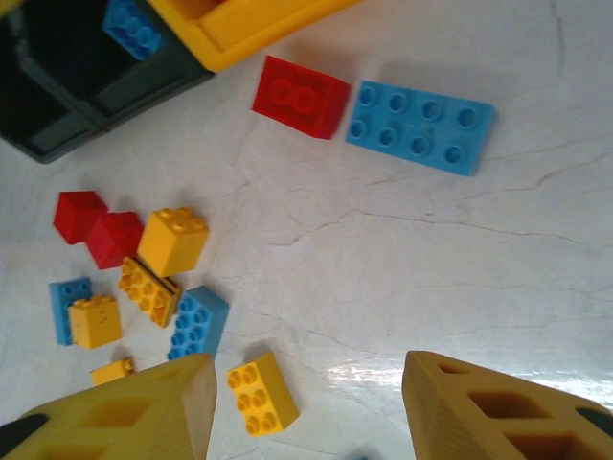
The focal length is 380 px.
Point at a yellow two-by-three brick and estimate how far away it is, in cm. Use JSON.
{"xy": [261, 393], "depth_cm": 24.9}
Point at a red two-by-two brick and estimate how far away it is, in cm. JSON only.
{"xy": [302, 96], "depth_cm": 20.3}
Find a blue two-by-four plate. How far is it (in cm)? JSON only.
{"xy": [421, 126], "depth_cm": 17.1}
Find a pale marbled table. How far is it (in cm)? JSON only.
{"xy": [450, 278], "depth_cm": 19.1}
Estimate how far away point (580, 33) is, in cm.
15.2
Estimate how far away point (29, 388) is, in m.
0.520
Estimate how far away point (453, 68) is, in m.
0.179
